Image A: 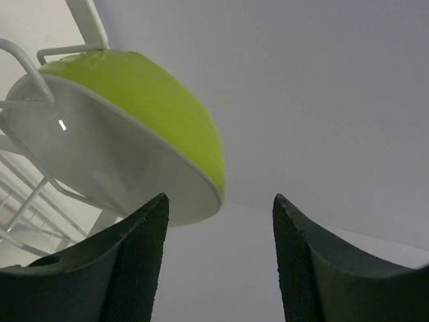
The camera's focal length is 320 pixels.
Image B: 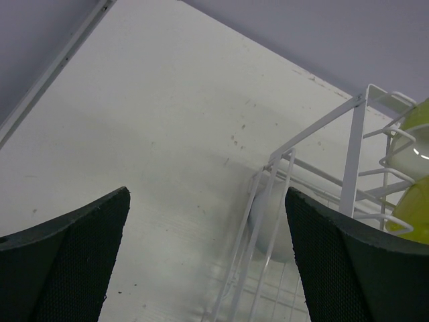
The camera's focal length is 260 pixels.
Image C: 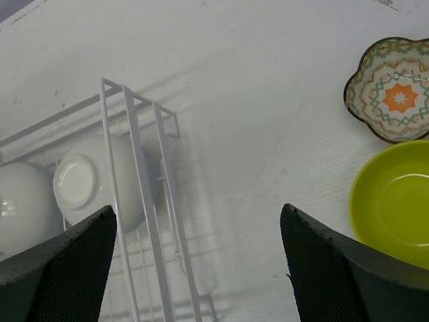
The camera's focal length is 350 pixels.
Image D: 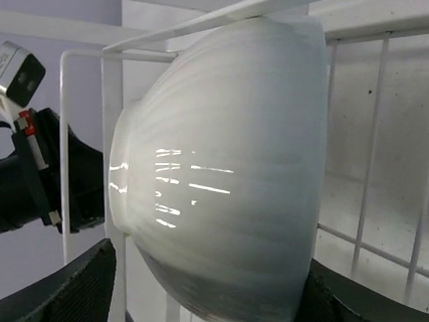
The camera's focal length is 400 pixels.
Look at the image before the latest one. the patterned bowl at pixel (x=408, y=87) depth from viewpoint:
33.4 centimeters
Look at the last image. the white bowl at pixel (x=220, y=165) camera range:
11.1 centimeters
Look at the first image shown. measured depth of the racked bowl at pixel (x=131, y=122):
11.7 centimeters
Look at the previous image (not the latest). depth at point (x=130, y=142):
36.8 centimeters
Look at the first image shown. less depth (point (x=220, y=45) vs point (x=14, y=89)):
point (x=14, y=89)
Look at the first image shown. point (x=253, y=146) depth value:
67.6 centimeters
